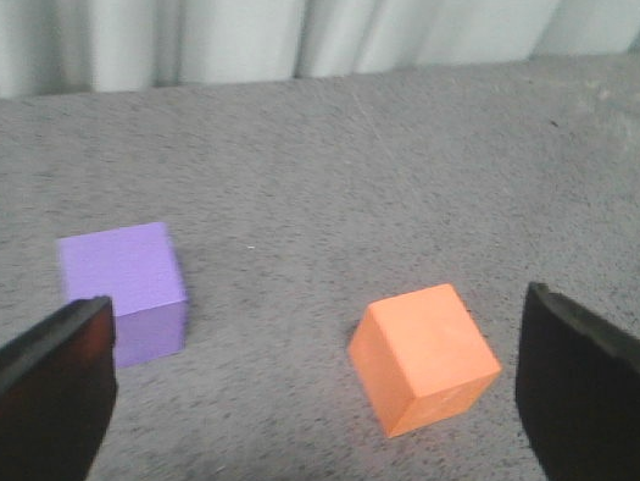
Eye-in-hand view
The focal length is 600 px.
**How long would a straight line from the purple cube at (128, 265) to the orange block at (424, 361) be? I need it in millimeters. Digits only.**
180

